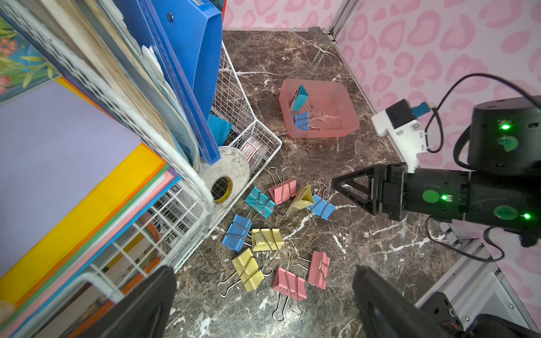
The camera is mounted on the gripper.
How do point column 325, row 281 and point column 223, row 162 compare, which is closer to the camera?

point column 223, row 162

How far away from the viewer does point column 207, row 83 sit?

0.252 m

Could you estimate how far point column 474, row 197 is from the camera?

0.205 m

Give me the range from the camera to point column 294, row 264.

0.335 m

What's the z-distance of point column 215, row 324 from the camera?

0.273 m

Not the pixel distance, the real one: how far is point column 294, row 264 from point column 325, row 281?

0.059 m

